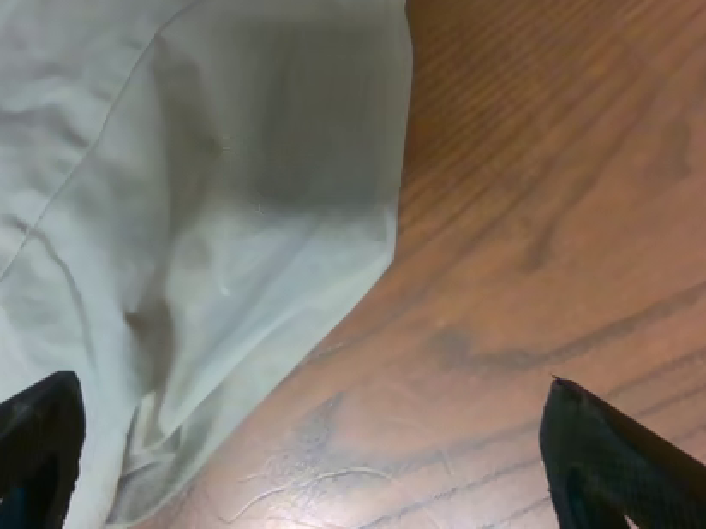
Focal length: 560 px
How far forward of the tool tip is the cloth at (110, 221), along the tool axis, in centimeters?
16.2
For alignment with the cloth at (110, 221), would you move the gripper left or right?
left
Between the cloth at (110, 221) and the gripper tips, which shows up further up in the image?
the cloth at (110, 221)
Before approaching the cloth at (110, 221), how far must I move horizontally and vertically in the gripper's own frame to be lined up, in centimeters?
9.6 to the left, then 3.8 down
